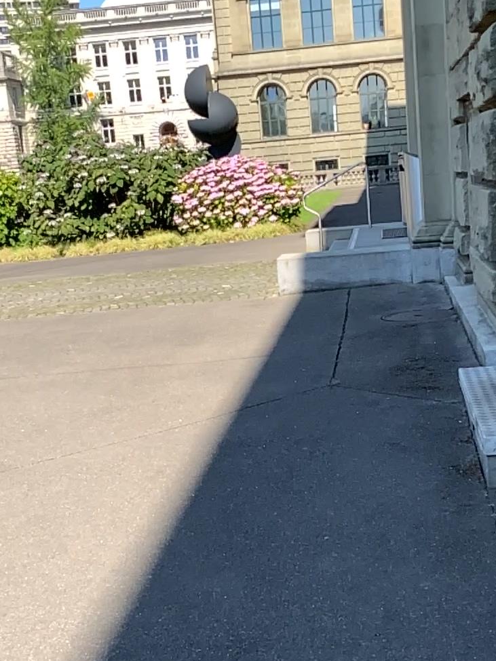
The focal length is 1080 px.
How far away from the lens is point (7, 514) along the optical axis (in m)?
4.87

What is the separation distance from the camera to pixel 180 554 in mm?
4215

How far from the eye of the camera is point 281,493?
4.78m

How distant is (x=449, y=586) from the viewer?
3667 mm

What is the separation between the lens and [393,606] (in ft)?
11.7

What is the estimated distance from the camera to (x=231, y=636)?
3461 millimetres
